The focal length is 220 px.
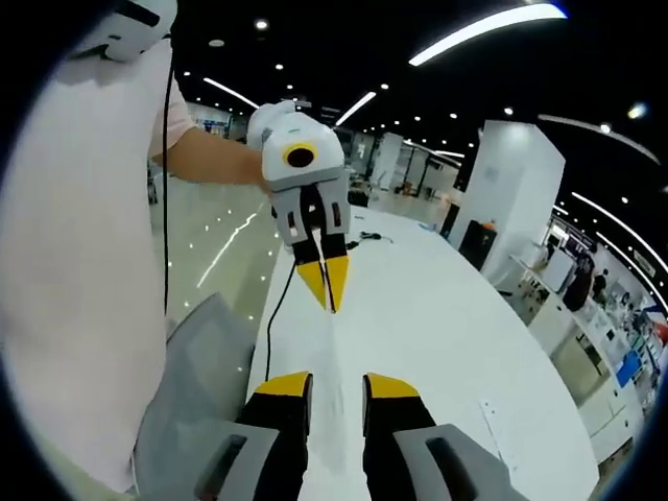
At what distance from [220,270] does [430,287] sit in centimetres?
220.7

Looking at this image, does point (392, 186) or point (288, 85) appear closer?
point (288, 85)

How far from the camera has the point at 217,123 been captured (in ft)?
15.913

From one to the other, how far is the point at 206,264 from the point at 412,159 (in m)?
6.091

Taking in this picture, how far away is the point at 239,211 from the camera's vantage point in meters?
3.824

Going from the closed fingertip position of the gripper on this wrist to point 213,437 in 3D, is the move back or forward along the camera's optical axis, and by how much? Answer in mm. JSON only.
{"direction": "back", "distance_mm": 83}

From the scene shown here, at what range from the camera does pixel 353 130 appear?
5.697 m

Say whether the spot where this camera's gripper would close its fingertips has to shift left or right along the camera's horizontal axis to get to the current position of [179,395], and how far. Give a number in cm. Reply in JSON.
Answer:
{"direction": "left", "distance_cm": 24.5}

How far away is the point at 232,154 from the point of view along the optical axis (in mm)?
268

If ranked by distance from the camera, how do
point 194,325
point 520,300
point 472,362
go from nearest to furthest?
1. point 194,325
2. point 472,362
3. point 520,300

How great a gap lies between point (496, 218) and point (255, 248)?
3197mm

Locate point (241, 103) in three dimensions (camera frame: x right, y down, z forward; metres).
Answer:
(-2.663, -4.727, 4.547)

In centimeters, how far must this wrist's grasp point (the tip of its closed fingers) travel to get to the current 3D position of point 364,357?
42.5

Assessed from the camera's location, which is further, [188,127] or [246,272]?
[246,272]

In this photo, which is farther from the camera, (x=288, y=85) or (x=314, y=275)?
(x=288, y=85)

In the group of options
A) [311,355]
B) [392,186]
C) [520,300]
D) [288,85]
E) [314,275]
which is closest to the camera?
[314,275]

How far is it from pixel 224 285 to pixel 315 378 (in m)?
2.002

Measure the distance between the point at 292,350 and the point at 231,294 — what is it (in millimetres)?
1788

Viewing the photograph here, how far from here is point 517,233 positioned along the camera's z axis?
2031 millimetres

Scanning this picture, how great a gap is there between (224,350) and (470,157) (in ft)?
13.173

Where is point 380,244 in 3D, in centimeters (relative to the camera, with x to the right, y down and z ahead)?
(24.3, -13.1, 115.8)

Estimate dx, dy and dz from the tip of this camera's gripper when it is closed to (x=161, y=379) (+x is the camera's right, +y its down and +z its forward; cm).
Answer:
(-24.1, 9.0, 6.8)

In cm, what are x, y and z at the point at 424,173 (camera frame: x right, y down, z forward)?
(265.1, -284.2, 573.2)

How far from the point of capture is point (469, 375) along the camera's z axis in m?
0.500

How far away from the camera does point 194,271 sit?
6.970 ft

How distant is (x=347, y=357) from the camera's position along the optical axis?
0.505 metres

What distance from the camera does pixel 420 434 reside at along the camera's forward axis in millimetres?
50
